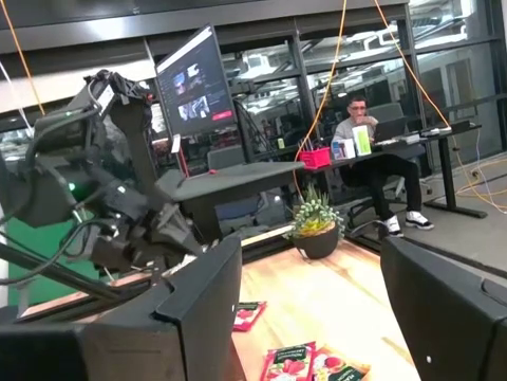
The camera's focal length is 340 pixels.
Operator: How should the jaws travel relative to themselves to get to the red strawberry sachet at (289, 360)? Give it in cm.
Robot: 0.5 centimetres left; 27.4 centimetres down; 21.2 centimetres forward
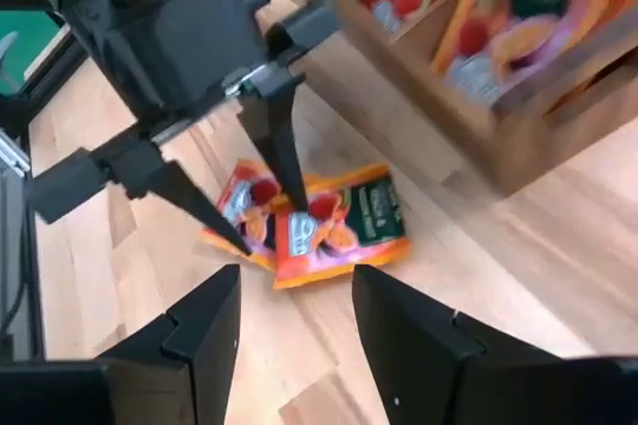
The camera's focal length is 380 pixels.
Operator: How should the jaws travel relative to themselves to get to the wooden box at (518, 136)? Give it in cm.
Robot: 8.5 centimetres right; 3.2 centimetres up; 5.0 centimetres forward
